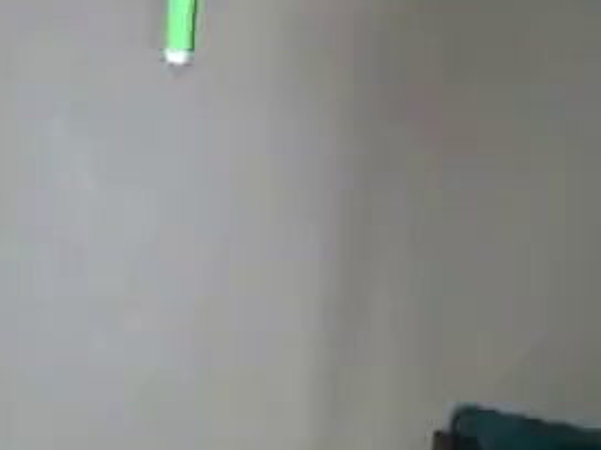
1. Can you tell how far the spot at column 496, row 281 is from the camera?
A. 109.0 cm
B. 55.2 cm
B
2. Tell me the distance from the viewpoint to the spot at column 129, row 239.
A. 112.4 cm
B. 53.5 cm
B
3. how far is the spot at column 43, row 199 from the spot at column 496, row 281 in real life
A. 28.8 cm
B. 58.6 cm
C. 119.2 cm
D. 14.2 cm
A
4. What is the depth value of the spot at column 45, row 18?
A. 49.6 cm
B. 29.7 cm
A
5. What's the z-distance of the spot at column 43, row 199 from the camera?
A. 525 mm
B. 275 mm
A
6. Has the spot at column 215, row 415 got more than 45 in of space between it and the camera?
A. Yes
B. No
B
